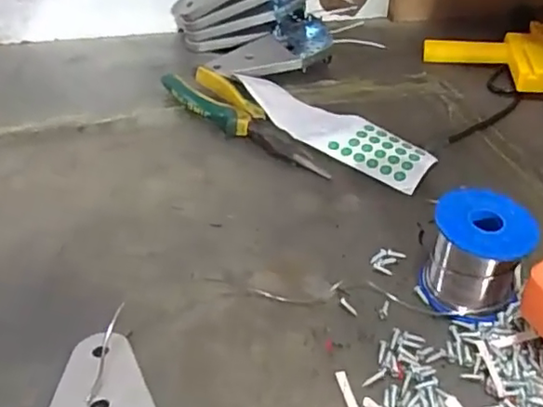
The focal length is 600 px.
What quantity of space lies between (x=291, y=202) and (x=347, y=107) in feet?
0.52

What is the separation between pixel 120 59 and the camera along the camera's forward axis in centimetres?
63.8

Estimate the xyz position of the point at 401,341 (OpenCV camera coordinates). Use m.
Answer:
(0.078, 0.082, 0.362)

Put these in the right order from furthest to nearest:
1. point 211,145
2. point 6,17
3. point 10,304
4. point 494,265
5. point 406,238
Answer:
point 6,17 > point 211,145 > point 406,238 > point 10,304 > point 494,265

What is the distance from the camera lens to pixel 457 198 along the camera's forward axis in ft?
1.23

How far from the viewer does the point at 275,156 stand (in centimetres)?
50.2

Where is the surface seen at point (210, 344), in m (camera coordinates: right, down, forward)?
(-0.034, 0.081, 0.366)

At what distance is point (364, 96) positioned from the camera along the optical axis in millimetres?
598

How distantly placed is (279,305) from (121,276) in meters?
0.10

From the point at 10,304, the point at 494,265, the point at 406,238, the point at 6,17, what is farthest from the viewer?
the point at 6,17

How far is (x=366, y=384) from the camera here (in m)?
0.34

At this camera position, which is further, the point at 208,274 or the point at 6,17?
the point at 6,17

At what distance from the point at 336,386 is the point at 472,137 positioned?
0.29 metres

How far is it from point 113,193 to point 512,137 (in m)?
0.36

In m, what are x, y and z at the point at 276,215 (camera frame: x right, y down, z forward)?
(0.005, 0.008, 0.454)

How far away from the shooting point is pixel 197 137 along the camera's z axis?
524mm

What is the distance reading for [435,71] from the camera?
0.65 m

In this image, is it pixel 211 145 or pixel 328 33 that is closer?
pixel 211 145

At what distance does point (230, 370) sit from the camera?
35.4cm

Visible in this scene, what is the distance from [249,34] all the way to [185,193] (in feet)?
0.85

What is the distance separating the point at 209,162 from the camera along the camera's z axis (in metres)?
0.50

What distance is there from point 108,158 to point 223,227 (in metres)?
0.13

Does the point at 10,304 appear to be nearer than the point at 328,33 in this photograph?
Yes
